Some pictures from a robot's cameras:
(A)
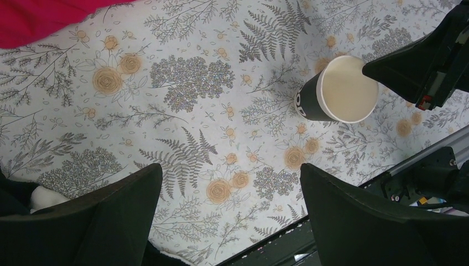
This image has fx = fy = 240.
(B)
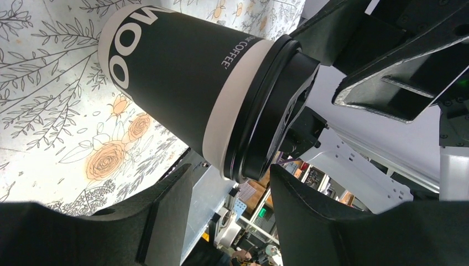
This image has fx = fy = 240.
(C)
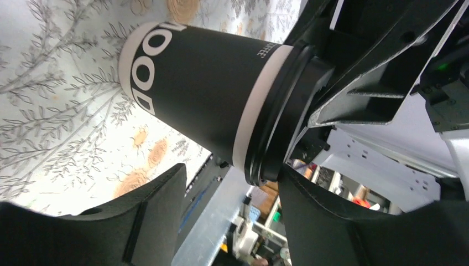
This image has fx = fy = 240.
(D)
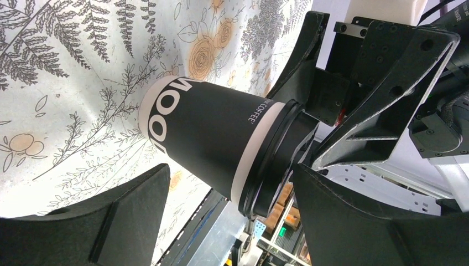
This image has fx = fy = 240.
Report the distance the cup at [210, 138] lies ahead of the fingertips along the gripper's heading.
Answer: 1.7 cm
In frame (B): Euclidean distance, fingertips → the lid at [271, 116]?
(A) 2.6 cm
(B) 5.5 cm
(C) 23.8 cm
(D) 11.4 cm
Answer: B
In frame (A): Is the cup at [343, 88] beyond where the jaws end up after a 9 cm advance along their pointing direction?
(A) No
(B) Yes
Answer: B
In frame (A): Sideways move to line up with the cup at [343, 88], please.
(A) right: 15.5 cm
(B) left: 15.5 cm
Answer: A
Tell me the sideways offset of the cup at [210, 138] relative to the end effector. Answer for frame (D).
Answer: Left: 1.4 cm
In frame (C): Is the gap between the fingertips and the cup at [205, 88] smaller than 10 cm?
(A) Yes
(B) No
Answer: A
